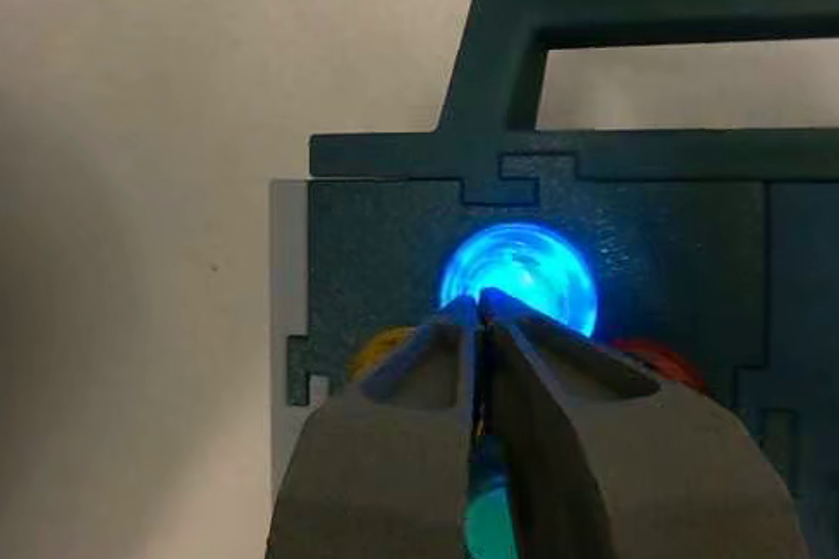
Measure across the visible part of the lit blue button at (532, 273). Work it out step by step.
Actual size ≈ 3.1 cm
Edge pixels: (451, 258), (596, 286)
Size in pixels = √((596 - 451)² + (286 - 258)²) = 148 px
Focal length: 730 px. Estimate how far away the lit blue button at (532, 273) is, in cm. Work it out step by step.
Distance = focal length × actual size / size in pixels = 730 × 3.1 / 148 = 15.3 cm
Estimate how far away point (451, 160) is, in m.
0.162
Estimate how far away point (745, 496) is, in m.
0.071
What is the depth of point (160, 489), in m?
0.288
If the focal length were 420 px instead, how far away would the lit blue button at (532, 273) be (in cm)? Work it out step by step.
Distance = focal length × actual size / size in pixels = 420 × 3.1 / 148 = 8.8 cm
